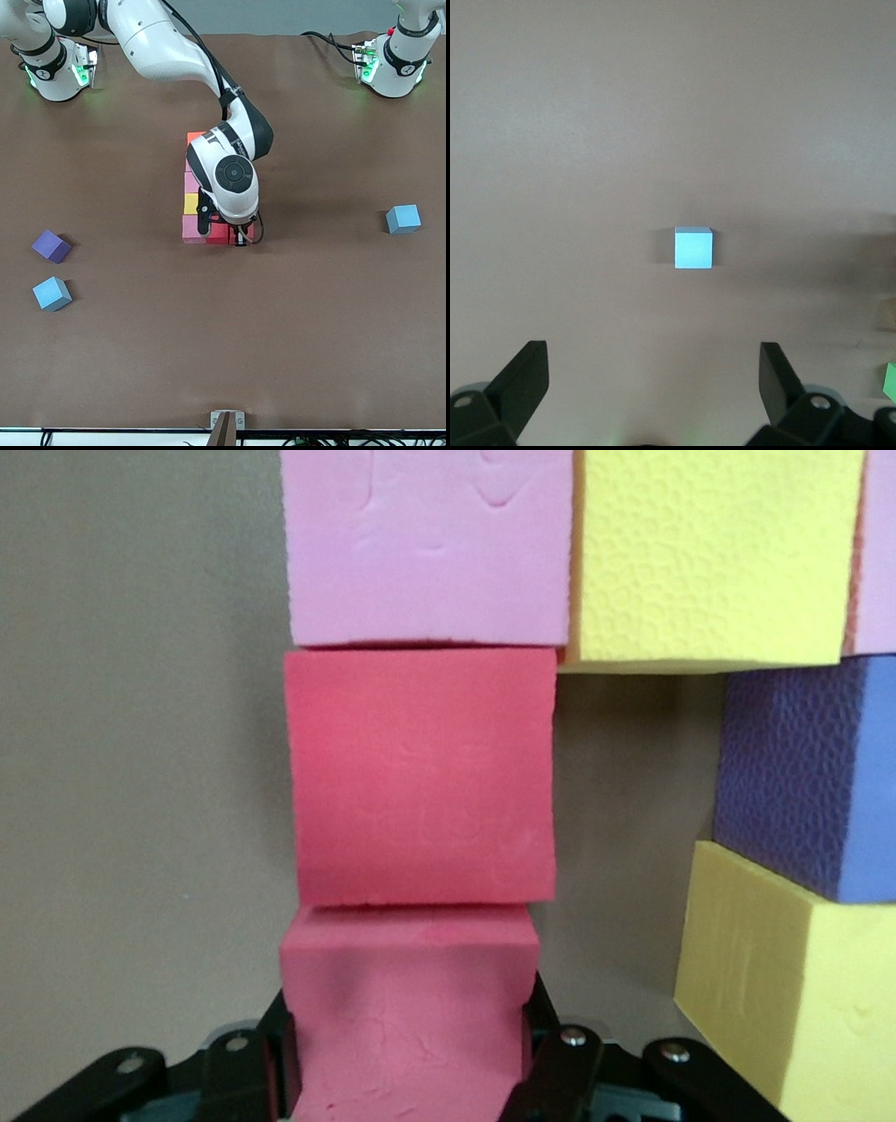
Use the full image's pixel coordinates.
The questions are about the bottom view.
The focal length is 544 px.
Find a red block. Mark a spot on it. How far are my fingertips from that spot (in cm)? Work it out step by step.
Where the fingertips would meet: at (415, 985), depth ≈ 16.4 cm
Red block: at (409, 1019), depth ≈ 12.9 cm
Forward = object depth − fingertip depth = 12.9 − 16.4 = -3.5 cm
Right of the fingertips ≈ 0.1 cm
Down from the fingertips ≈ -0.5 cm
Distance = √(forward² + right² + down²) = √((-3.5)² + 0.1² + (-0.5)²) = 3.5 cm
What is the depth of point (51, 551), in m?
0.168
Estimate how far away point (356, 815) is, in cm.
12.5
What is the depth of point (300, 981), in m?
0.125
